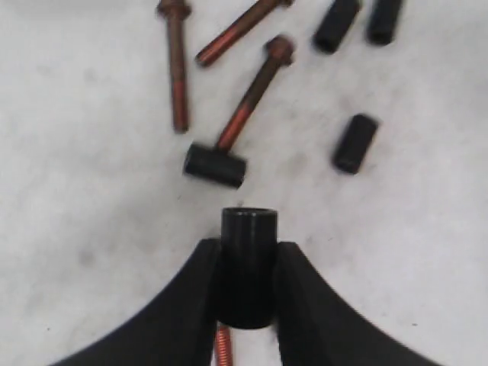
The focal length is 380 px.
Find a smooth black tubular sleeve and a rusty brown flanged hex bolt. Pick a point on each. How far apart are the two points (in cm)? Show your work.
Smooth black tubular sleeve: at (341, 14), depth ≈ 21.0 cm
Rusty brown flanged hex bolt: at (175, 11), depth ≈ 19.3 cm
Difference in the image plane ≈ 8.9 cm
Depth difference = 21.0 - 19.3 = 1.7 cm
Total distance = √(difference in the image plane² + depth difference²) = √(8.9² + 1.7²) = 9.1 cm
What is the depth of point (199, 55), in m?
0.190
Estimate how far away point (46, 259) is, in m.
0.185
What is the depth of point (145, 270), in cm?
19.5
